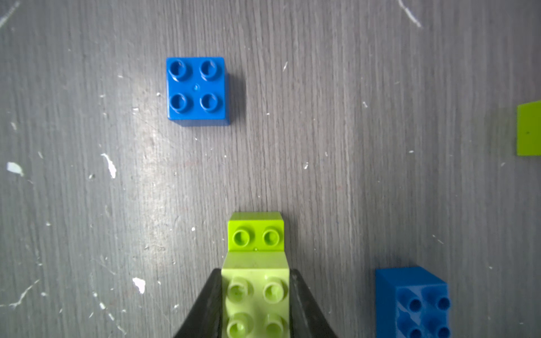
If we only count the gripper's forward direction, how far is the lime green brick located at (x=254, y=229) from the fingertips? I need it in cm.
1.7 cm
Lining up with the small blue brick located at (x=198, y=79) — what's the left/right and up/down move for the gripper? I need it in cm.
Left 3.6 cm; up 8.3 cm
Please state the horizontal and vertical adjustment that aligns the gripper's axis with the lime green brick located at (x=254, y=229). I need it in cm.
Left 0.5 cm; up 1.4 cm
